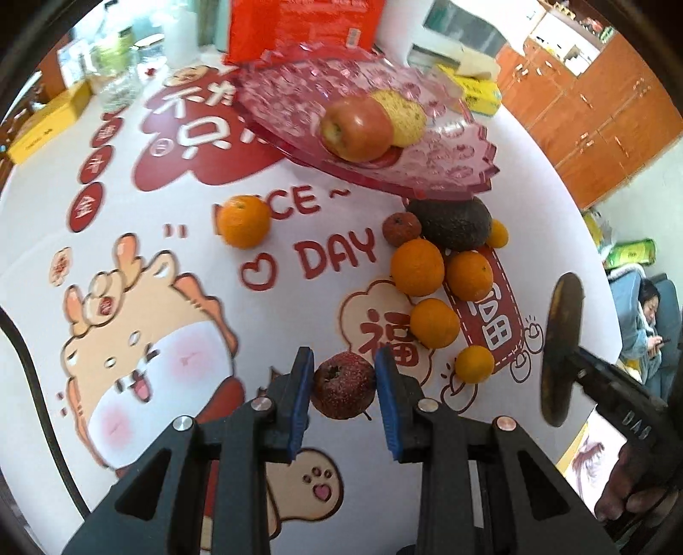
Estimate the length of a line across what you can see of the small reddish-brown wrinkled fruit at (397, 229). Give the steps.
Real size ≈ 3.3 cm
Opposite edges: (383, 236), (418, 219)
Size in the image = √((418 - 383)² + (236 - 219)²) = 39 px
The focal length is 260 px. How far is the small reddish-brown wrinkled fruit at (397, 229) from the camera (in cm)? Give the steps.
Depth = focal length · real size / size in the image = 260 · 3.3 / 39 = 22.0 cm
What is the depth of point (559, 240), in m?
0.33
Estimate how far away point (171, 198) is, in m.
0.19
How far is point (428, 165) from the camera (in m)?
0.25
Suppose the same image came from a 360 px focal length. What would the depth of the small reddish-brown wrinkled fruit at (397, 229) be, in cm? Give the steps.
Depth = focal length · real size / size in the image = 360 · 3.3 / 39 = 30.5 cm
